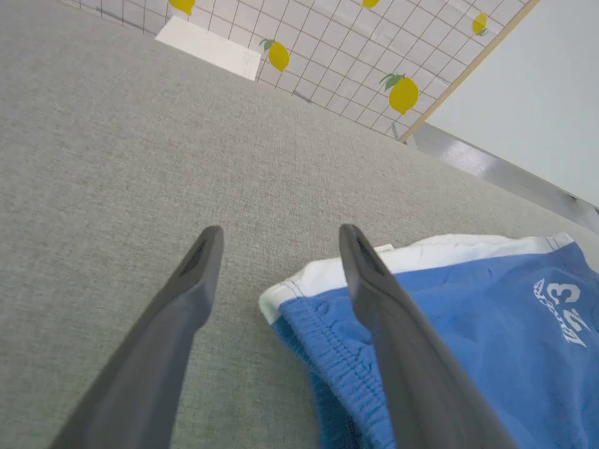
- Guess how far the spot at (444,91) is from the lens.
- 784 millimeters
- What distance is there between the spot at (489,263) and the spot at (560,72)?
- 1029 millimeters
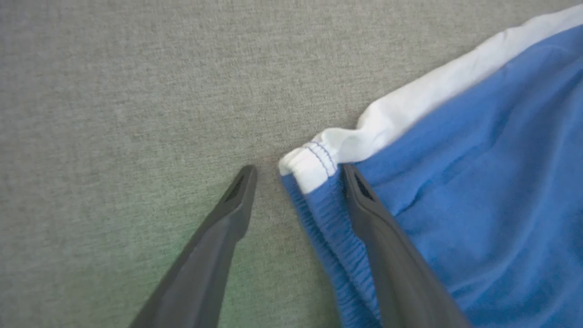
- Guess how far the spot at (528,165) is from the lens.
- 110 millimeters
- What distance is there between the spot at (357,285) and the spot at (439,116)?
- 89 millimeters
